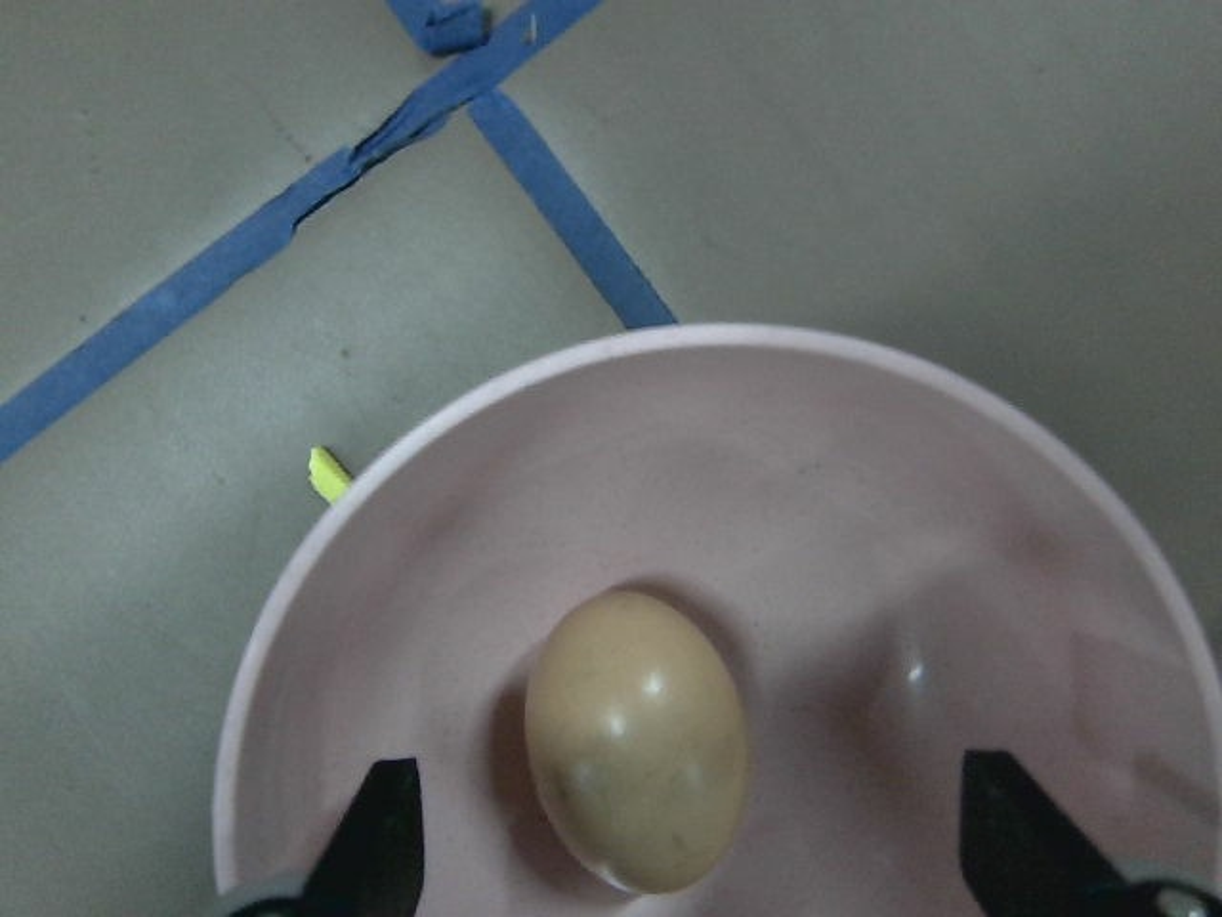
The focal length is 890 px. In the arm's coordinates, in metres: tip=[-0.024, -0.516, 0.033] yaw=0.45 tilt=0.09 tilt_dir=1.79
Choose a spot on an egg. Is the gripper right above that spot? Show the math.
Egg: pixel (634, 763)
Where the gripper would land: (683, 775)
Gap right in the image ≈ -0.009 m
Gap up in the image ≈ 0.003 m
Image right, in the arm's axes = (cos(yaw), sin(yaw)) = (cos(0.45), sin(0.45)) = (0.900, 0.435)
Image up, in the arm's axes = (-sin(yaw), cos(yaw)) = (-0.435, 0.900)
Move = gap right × image right + gap up × image up = -0.009 × (0.900, 0.435) + 0.003 × (-0.435, 0.900) = (-0.009, -0.001) m
Target = tip + move = (-0.024, -0.516) + (-0.009, -0.001) = (-0.033, -0.517) m
Length of the move = √((-0.009)² + (-0.001)²) = 0.009 m
Lined up (within 0.02 m)? 0.009 < 0.02, so yes
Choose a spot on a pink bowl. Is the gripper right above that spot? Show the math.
Pink bowl: pixel (860, 476)
Where the gripper would land: (683, 775)
Gap right in the image ≈ 0.034 m
Gap up in the image ≈ 0.054 m
Image right, in the arm's axes = (cos(yaw), sin(yaw)) = (cos(0.45), sin(0.45)) = (0.900, 0.435)
Image up, in the arm's axes = (-sin(yaw), cos(yaw)) = (-0.435, 0.900)
Move = gap right × image right + gap up × image up = 0.034 × (0.900, 0.435) + 0.054 × (-0.435, 0.900) = (0.007, 0.063) m
Target = tip + move = (-0.024, -0.516) + (0.007, 0.063) = (-0.017, -0.453) m
Length of the move = √(0.007² + 0.063²) = 0.063 m
Lined up (within 0.02 m)? 0.063 ≥ 0.02, so no
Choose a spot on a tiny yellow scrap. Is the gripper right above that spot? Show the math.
Tiny yellow scrap: pixel (333, 472)
Where the gripper would land: (683, 775)
Gap right in the image ≈ -0.072 m
Gap up in the image ≈ 0.056 m
Image right, in the arm's axes = (cos(yaw), sin(yaw)) = (cos(0.45), sin(0.45)) = (0.900, 0.435)
Image up, in the arm's axes = (-sin(yaw), cos(yaw)) = (-0.435, 0.900)
Move = gap right × image right + gap up × image up = -0.072 × (0.900, 0.435) + 0.056 × (-0.435, 0.900) = (-0.089, 0.019) m
Target = tip + move = (-0.024, -0.516) + (-0.089, 0.019) = (-0.113, -0.497) m
Length of the move = √((-0.089)² + 0.019²) = 0.091 m
Lined up (within 0.02 m)? 0.091 ≥ 0.02, so no
